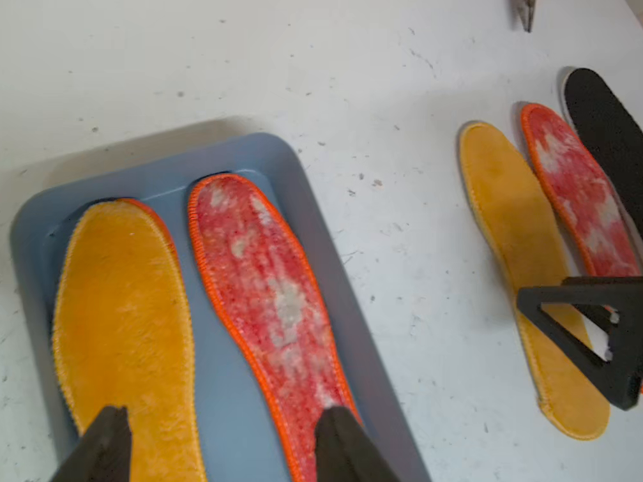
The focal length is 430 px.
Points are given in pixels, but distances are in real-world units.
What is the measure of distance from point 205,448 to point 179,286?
0.299ft

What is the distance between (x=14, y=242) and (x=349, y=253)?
0.744 ft

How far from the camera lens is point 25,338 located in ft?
0.754

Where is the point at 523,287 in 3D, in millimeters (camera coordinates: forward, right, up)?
(357, 139, -28)

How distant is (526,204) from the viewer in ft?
1.344

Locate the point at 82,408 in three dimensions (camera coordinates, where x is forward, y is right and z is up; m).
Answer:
(0.221, -0.131, -0.086)

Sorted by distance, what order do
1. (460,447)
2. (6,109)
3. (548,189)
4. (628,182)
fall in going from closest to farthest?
(6,109) < (460,447) < (548,189) < (628,182)

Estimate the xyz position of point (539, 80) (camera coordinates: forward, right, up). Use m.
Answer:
(0.468, 0.209, 0.154)

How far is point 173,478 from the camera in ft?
0.781

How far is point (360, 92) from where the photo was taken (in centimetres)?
37.5

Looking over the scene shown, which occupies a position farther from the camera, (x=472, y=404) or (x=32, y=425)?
(x=472, y=404)

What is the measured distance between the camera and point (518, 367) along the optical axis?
1.224ft

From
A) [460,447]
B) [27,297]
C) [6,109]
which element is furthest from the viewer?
[460,447]

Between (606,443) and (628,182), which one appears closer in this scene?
(606,443)

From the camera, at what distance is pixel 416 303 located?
0.350 m

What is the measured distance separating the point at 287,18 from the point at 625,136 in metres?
0.347

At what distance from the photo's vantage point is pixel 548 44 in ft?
1.606

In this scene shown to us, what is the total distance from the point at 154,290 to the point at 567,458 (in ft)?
1.030

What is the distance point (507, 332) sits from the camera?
0.377 metres

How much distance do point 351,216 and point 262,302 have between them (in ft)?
0.327

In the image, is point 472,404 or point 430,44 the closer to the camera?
point 472,404

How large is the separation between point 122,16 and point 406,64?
0.256 metres

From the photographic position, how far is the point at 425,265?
361 millimetres
